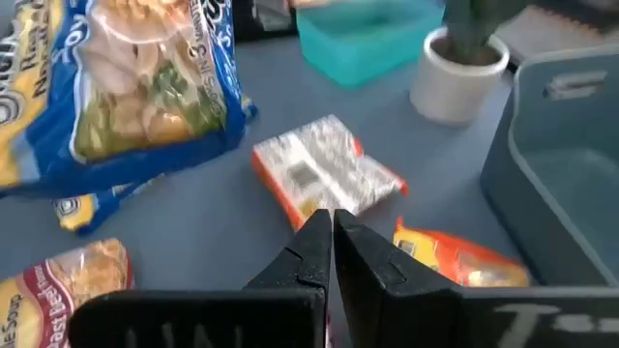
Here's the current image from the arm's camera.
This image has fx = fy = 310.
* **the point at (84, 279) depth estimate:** 0.229 m
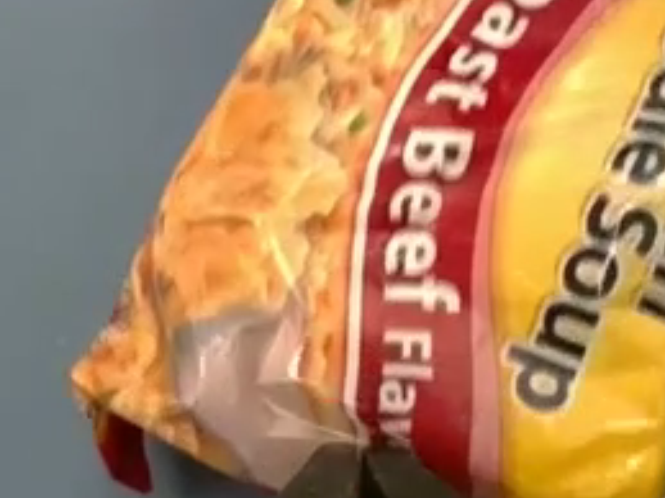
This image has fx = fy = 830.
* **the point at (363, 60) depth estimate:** 0.116 m
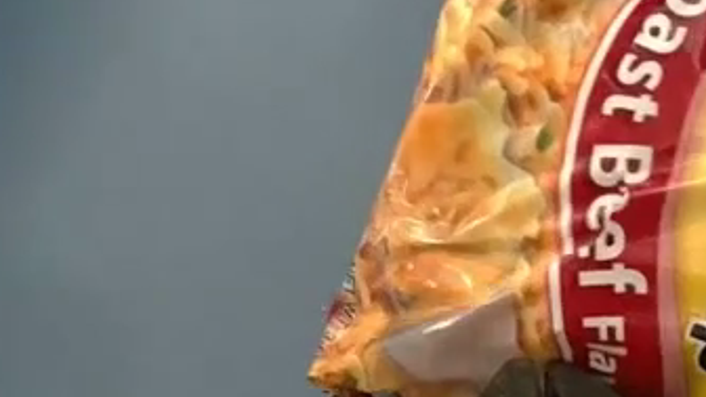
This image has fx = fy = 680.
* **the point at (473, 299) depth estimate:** 0.101 m
